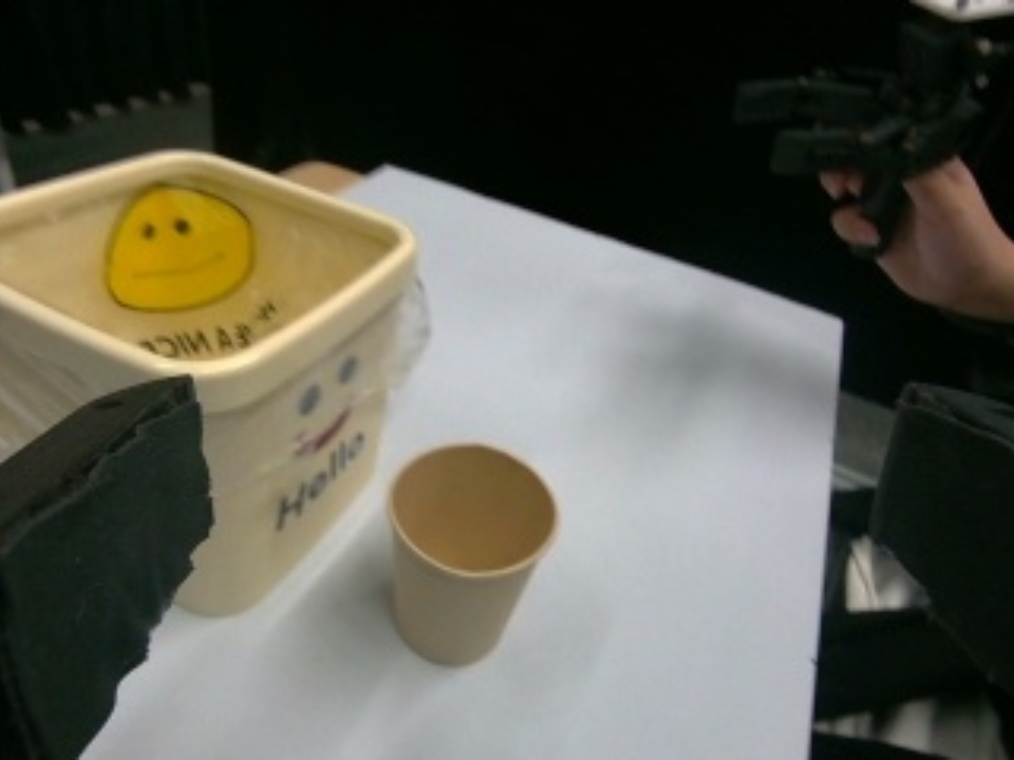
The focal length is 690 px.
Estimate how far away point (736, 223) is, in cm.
118.0
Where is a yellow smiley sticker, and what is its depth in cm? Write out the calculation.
Location: (179, 251)
Opposite edges: (179, 188), (179, 308)
Size in the image = 308 - 188 = 120 px
Physical size ≈ 6.6 cm
Distance from the camera = focal length × physical size / size in the image = 690 × 6.6 / 120 = 38.0 cm
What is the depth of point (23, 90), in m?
1.962
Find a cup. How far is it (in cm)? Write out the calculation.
Location: (473, 514)
Opposite edges: (473, 444), (473, 660)
Size in the image = 660 - 444 = 216 px
Physical size ≈ 9.7 cm
Distance from the camera = focal length × physical size / size in the image = 690 × 9.7 / 216 = 31.0 cm
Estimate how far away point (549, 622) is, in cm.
34.4
